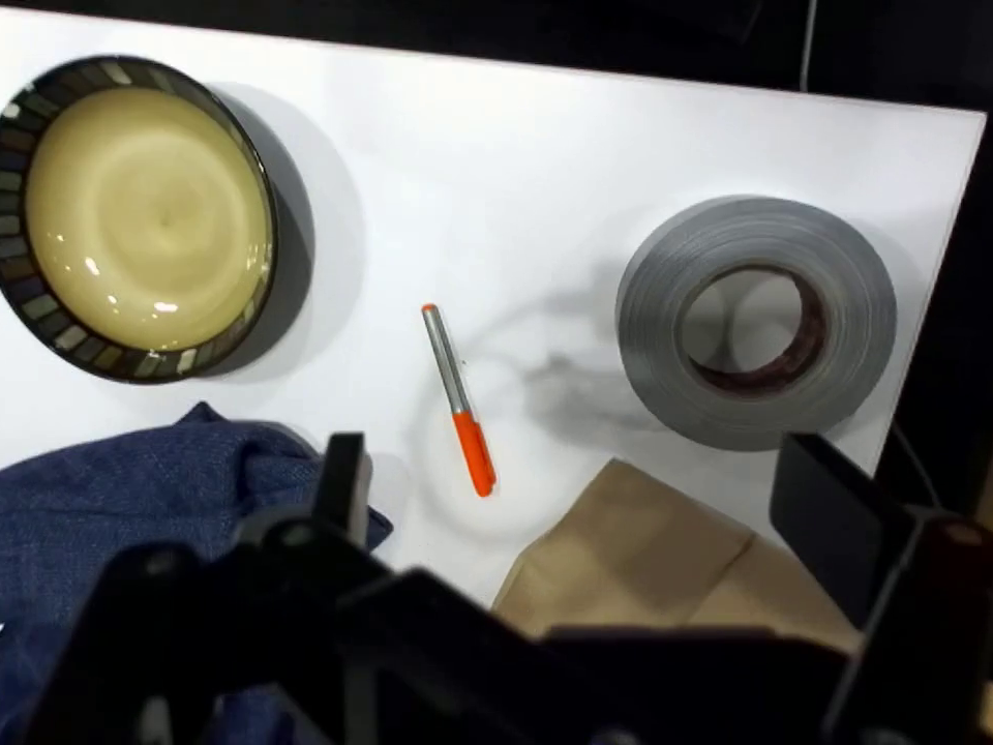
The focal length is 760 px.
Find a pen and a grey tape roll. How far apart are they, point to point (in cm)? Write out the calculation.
Pen: at (461, 401), depth ≈ 52.3 cm
Grey tape roll: at (756, 321), depth ≈ 47.9 cm
Difference across the image ≈ 19.1 cm
Depth difference = 52.3 − 47.9 = 4.4 cm
Total distance = √(difference across the image² + depth difference²) = √(19.1² + 4.4²) = 19.6 cm
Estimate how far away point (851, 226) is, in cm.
45.4
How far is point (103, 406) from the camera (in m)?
0.572
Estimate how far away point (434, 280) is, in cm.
50.8
